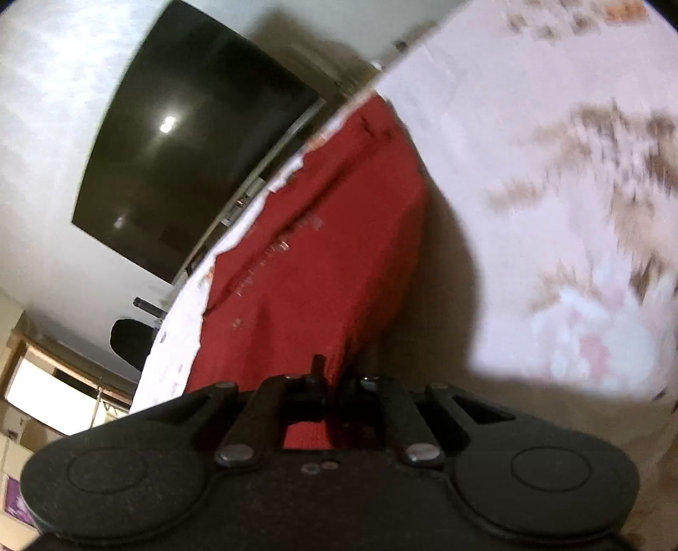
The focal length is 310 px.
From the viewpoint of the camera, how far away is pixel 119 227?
1.263 m

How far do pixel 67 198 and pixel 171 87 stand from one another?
1.188 meters

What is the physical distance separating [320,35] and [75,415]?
13.297ft

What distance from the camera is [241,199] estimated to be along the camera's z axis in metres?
1.231

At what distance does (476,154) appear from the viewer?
8.39 inches

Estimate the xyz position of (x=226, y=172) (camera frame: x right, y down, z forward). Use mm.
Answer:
(-396, -448, 1125)

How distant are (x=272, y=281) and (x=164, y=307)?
5.982ft

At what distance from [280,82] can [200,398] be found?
3.547ft

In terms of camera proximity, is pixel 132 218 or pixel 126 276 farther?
pixel 126 276

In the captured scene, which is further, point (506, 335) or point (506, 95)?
point (506, 95)

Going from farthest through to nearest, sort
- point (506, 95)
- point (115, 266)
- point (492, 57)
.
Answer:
1. point (115, 266)
2. point (492, 57)
3. point (506, 95)

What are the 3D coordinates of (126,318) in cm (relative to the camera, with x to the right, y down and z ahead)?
(-163.7, 24.2, 218.1)

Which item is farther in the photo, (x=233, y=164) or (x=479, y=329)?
(x=233, y=164)

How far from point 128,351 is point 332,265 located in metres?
2.638

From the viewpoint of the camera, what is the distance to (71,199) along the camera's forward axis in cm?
139.2

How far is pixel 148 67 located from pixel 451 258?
118.5cm

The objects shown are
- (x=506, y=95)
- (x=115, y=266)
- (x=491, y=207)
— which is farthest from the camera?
(x=115, y=266)

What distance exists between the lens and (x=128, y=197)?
115.0cm

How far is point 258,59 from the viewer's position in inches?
32.08

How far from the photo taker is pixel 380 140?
1.098ft

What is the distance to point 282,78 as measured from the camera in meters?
0.875

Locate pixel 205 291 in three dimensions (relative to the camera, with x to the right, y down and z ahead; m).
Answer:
(-0.267, 0.008, 0.651)

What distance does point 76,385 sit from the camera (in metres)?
2.500
